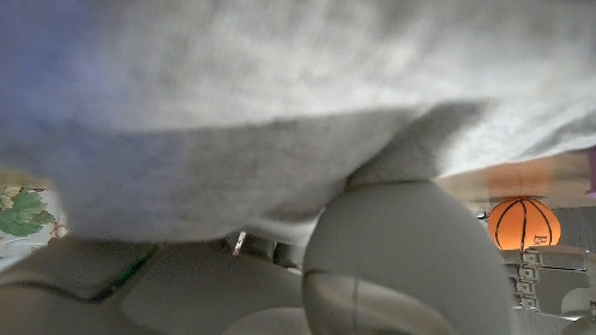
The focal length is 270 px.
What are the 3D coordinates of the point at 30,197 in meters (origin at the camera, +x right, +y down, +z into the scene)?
(-0.523, 0.055, 0.505)

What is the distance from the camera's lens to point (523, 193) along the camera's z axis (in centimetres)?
50.7

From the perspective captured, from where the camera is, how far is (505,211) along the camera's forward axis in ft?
1.76

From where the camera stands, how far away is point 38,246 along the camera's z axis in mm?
496

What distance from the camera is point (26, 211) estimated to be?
499 millimetres

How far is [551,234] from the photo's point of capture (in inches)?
19.09

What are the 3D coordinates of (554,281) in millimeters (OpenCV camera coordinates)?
(366, 152, 378)

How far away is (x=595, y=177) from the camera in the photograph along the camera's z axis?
0.23 m

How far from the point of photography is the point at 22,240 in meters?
0.49

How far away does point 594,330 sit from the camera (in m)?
0.33

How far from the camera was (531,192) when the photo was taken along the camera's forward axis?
493 millimetres
